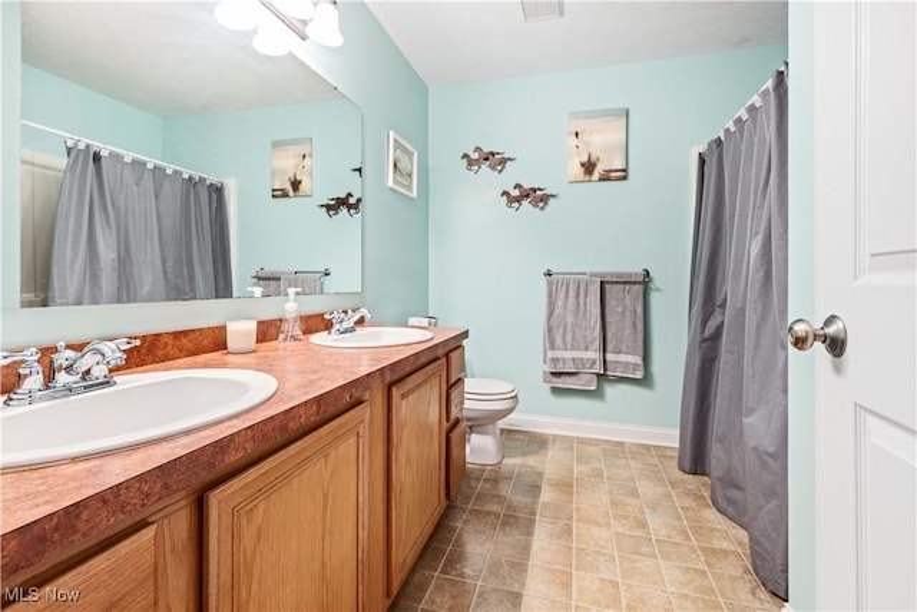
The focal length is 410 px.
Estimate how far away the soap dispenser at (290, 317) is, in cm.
140.5
